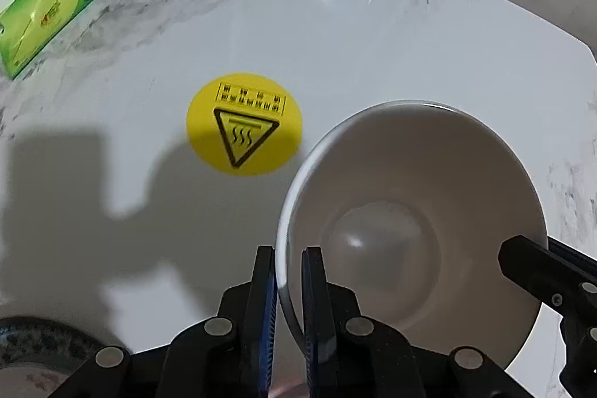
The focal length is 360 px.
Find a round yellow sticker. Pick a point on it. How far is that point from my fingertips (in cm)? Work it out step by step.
Where the fingertips would meet: pixel (290, 259), depth ~ 13.1 cm
Round yellow sticker: pixel (243, 119), depth ~ 29.6 cm
Ahead = object depth - fingertip depth = 29.6 - 13.1 = 16.5 cm
Right of the fingertips ~ -4.0 cm
Down from the fingertips ~ -7.4 cm
Distance = sqrt(ahead**2 + right**2 + down**2) = sqrt(16.5**2 + (-4.0)**2 + (-7.4)**2) = 18.5 cm
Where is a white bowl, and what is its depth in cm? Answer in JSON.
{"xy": [409, 197], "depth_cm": 16.7}
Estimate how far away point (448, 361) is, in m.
0.07
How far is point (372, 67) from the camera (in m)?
0.35
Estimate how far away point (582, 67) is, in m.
0.49
